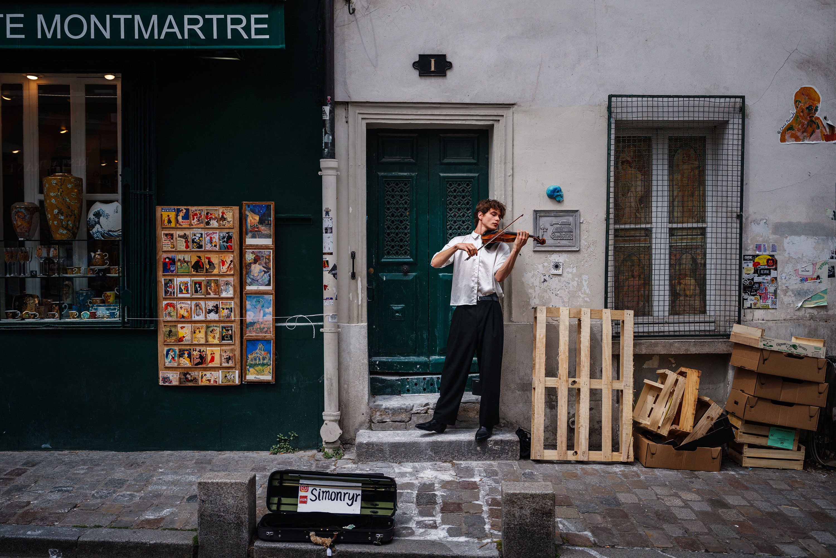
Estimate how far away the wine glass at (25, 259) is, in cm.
573.8
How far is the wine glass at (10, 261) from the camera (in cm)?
572.7
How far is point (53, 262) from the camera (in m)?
5.742
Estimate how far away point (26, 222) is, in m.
5.746
